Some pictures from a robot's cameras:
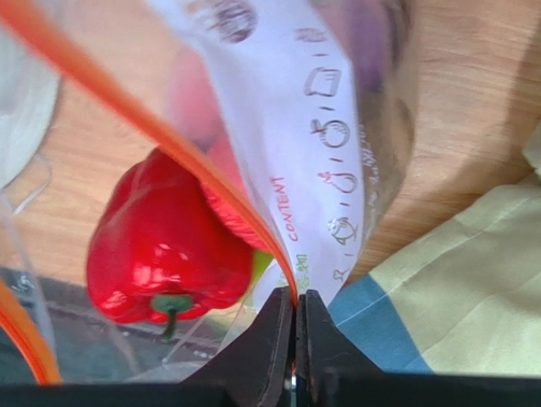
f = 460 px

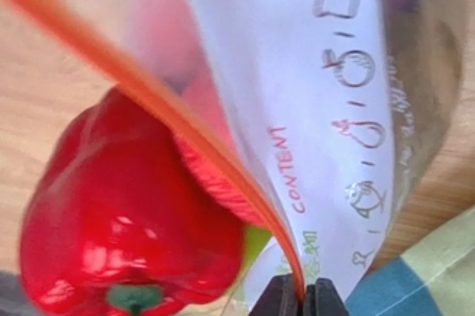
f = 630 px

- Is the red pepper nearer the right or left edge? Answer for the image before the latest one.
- Left.
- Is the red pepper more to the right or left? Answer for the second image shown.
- Left.
